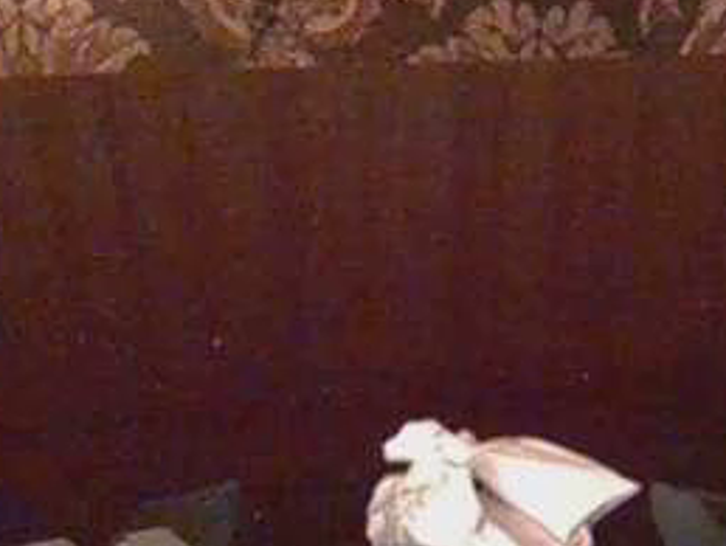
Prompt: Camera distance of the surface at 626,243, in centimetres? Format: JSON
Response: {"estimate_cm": 35.6}

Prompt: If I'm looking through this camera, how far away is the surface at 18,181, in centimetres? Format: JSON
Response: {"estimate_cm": 41.3}

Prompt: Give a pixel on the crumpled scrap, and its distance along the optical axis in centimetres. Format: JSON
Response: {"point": [479, 508], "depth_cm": 20.3}

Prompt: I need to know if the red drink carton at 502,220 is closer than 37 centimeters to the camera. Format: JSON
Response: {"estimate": null}

